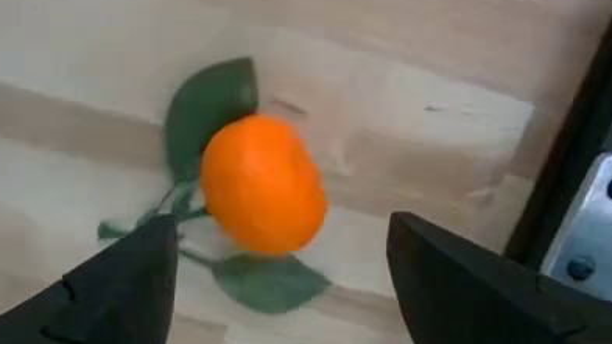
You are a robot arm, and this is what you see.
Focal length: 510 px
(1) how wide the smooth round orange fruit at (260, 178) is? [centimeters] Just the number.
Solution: 3.4
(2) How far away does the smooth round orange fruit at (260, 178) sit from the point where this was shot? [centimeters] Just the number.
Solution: 14.8
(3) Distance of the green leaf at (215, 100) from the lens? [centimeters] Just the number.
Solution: 17.4
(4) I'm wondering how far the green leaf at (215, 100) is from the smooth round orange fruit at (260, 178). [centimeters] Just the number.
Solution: 4.0
